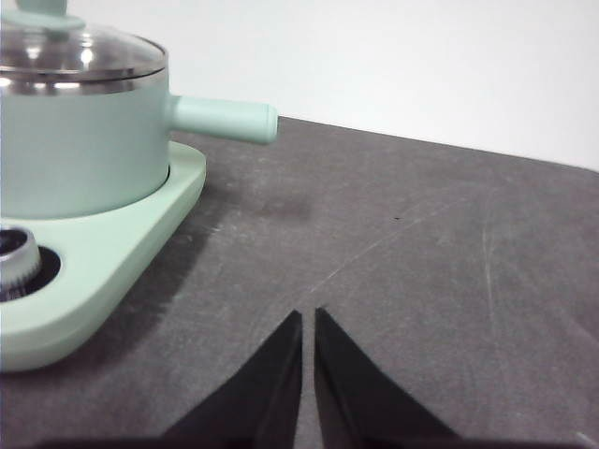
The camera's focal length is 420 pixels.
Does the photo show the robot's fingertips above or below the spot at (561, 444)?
In the photo, the robot's fingertips are above the spot at (561, 444).
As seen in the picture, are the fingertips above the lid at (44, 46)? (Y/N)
N.
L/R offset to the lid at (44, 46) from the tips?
Probably 155 mm to the left.
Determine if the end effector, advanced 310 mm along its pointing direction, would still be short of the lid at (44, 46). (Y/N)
N.
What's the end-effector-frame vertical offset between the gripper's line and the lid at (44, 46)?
A correction of 79 mm up.
